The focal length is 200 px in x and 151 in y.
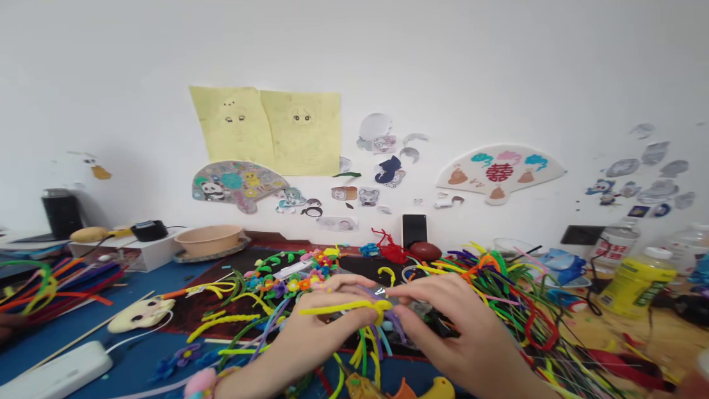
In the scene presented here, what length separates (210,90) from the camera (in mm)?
537

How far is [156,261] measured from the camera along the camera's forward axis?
0.554 metres

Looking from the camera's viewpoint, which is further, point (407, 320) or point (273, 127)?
point (273, 127)

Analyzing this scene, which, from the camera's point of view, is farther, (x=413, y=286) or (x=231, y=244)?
(x=231, y=244)

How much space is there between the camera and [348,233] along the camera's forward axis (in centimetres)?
69.2

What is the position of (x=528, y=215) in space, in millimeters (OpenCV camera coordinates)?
(533, 64, 632)

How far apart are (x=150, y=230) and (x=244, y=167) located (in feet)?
1.149

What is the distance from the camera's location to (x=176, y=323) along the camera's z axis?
0.372m

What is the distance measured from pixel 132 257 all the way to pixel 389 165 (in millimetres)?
841

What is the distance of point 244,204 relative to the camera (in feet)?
2.213

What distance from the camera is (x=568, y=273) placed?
54.2 cm

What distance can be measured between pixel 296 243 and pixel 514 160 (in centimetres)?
74.9

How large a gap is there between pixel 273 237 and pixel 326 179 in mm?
347

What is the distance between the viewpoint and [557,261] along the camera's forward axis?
1.827 feet

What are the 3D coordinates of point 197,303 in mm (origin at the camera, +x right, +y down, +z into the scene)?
(-325, 285, 414)

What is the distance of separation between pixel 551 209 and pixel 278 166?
849mm

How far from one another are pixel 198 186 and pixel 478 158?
87.5 centimetres

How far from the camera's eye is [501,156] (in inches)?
22.14

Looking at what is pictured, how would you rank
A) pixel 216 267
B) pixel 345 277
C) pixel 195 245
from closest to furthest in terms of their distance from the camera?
1. pixel 345 277
2. pixel 216 267
3. pixel 195 245

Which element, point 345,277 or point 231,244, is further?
point 231,244

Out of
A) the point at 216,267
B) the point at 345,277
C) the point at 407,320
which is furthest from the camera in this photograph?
the point at 216,267

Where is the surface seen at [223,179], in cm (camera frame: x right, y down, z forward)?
(-42.1, -8.6, 64.1)

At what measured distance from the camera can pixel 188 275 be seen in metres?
0.517
